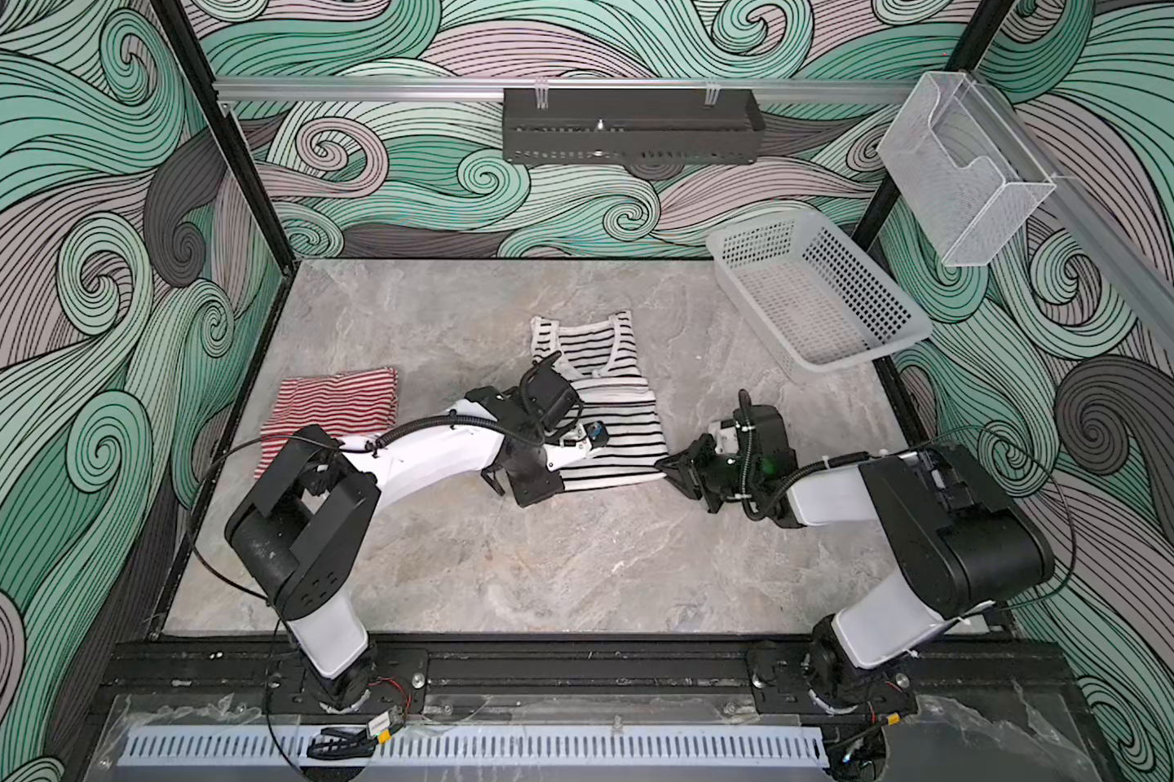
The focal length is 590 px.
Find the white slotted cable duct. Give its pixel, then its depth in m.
(263, 748), 0.708 m
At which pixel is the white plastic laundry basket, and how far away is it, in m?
(815, 302), 1.157 m
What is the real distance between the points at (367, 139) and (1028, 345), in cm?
108.5
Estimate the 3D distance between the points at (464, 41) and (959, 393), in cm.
97.6
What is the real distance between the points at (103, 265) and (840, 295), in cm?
120.3
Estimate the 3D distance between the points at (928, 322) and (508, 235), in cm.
78.2
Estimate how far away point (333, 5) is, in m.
0.869
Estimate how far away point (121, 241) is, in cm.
79.4
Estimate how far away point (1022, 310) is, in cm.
83.9
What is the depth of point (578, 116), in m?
0.965
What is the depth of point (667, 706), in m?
0.737
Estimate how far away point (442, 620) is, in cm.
79.9
